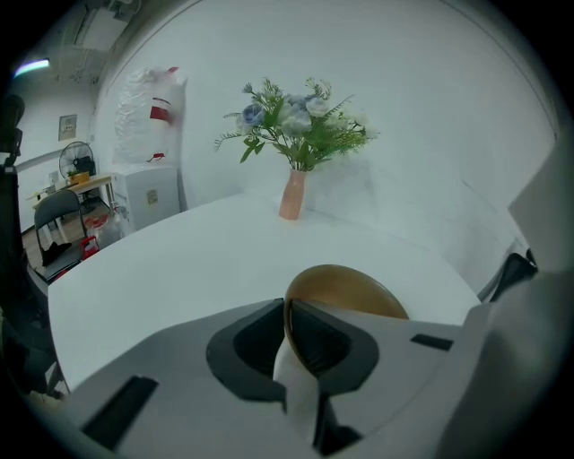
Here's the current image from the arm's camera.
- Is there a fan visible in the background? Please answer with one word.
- Yes
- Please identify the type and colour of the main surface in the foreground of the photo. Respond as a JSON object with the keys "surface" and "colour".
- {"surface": "table", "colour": "white"}
- How far back from the lone brown bowl at column 349, row 290 is the point at column 296, row 115 along the optical axis?
- 5.6 cm
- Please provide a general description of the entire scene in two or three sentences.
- A dark gripper is positioned at a bowl with a brown interior, above a white table with a curved edge. A pinkish vase holding blue and white flowers with green foliage stands towards the back of the table, against a white wall. A chair, a fan and a desk are visible in the background on the left.
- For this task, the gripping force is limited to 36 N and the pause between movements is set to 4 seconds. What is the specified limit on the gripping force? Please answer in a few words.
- 36 N
